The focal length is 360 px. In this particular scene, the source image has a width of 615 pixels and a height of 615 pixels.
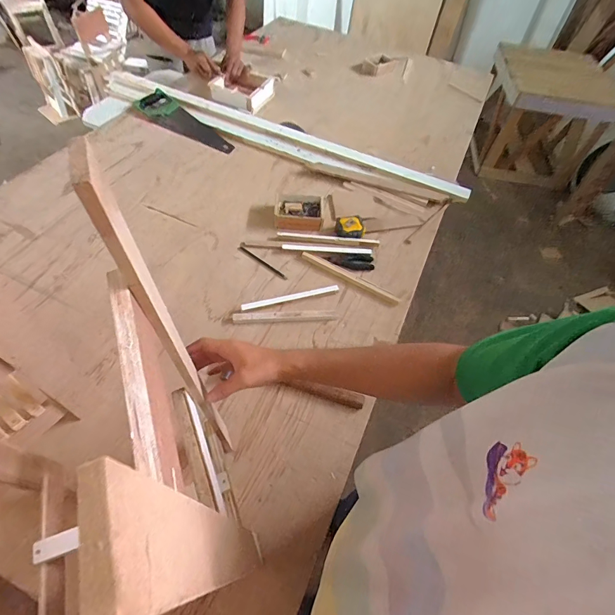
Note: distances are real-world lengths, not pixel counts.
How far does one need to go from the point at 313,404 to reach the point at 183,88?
133.6 cm

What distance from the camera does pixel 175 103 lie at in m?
1.327

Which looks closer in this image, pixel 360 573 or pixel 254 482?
pixel 360 573

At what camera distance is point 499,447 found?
0.831 ft

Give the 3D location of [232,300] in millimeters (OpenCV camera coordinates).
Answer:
(-186, -17, 892)

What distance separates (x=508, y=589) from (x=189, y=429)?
1.077ft

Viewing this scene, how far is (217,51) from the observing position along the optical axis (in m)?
1.878

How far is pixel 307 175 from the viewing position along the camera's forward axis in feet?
3.886

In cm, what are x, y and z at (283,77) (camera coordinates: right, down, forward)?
(-10.5, -101.8, 159.2)

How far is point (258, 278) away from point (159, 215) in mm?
374

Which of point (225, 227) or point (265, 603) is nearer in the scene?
point (265, 603)

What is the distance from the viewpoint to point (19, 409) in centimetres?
62.3

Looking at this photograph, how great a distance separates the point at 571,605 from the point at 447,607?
0.287 ft

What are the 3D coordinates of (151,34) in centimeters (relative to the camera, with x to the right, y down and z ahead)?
(-61.9, -108.6, 143.0)

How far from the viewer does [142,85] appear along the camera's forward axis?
4.583 ft

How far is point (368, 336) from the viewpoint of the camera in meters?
0.859

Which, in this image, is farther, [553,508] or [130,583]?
[553,508]

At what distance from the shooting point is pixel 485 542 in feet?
0.726

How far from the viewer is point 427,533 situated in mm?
280

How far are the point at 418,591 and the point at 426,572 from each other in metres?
0.015

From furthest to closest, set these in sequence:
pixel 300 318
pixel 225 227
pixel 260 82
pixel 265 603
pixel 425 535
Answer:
pixel 260 82
pixel 225 227
pixel 300 318
pixel 265 603
pixel 425 535

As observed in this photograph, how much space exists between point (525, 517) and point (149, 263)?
942 mm

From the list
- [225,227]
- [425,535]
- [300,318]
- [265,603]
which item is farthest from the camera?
[225,227]
